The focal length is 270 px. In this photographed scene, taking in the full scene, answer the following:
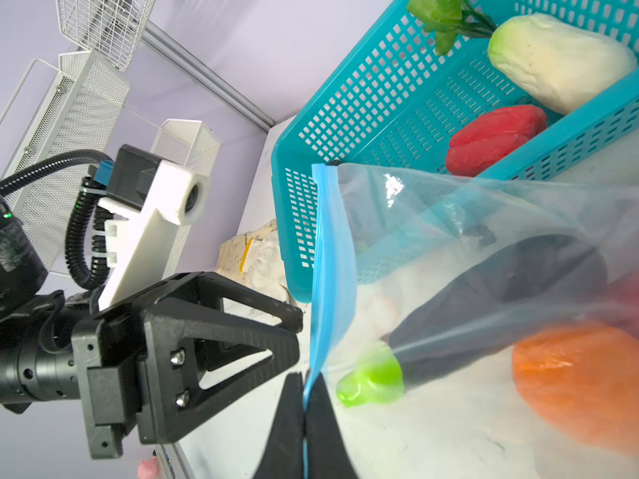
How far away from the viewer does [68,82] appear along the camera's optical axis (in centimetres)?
44.1

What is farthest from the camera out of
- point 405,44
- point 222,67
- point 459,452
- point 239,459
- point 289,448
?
point 222,67

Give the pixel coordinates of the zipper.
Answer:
(331, 270)

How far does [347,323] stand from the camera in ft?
0.29

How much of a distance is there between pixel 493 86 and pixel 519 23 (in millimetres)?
63

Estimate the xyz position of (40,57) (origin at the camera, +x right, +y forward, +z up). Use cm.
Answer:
(-48.3, 42.1, 29.5)

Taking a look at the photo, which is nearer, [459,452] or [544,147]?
[544,147]

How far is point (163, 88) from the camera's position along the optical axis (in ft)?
1.87

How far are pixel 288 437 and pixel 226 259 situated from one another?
1.978ft

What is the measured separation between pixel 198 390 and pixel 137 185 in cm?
11.2

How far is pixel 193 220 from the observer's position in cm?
16.6

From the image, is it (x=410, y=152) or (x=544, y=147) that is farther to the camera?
(x=410, y=152)

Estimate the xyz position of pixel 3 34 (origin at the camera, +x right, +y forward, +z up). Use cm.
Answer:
(-51.8, 39.4, 31.4)

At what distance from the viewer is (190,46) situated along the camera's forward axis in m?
0.56

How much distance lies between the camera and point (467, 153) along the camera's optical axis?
25.0 centimetres

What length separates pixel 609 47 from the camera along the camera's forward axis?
0.685 ft

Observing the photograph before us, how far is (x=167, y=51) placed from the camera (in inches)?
21.85

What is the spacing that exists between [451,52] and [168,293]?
404mm
